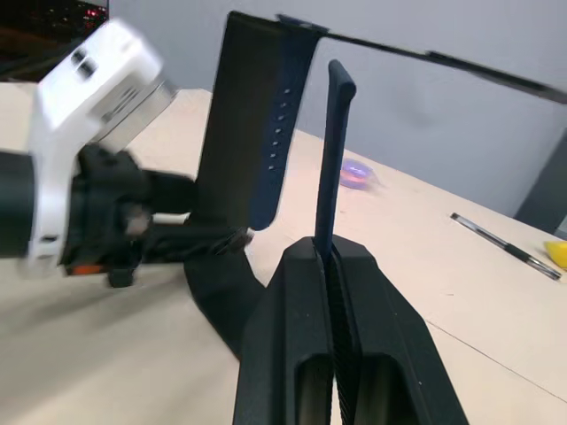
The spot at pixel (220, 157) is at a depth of 19 centimeters.
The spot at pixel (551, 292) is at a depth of 38 centimeters.
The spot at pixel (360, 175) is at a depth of 52 centimeters.
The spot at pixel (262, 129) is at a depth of 17 centimeters.
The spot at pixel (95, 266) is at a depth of 17 centimeters.
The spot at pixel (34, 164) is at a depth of 14 centimeters.
